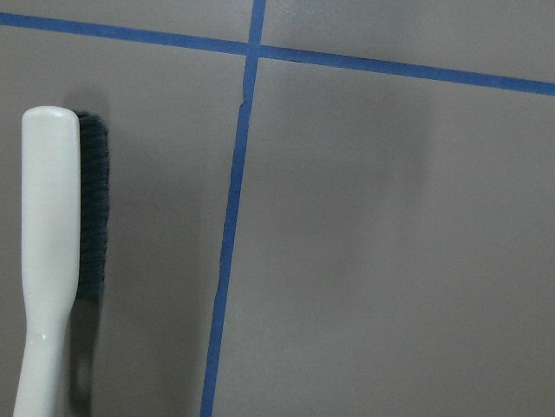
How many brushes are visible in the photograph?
There is one brush visible.
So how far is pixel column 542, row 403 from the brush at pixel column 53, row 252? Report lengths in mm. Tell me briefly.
Straight line: 412mm.
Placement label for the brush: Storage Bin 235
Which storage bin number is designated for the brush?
Storage Bin 235
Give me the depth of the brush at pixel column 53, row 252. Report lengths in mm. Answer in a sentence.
The brush at pixel column 53, row 252 sits about 288mm away.
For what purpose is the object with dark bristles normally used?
It is normally used for brushing or scrubbing surfaces clean.
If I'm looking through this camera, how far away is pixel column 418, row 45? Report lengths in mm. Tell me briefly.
About 327mm.
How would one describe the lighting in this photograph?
The lighting is rather dim, with soft shadows on the surface.
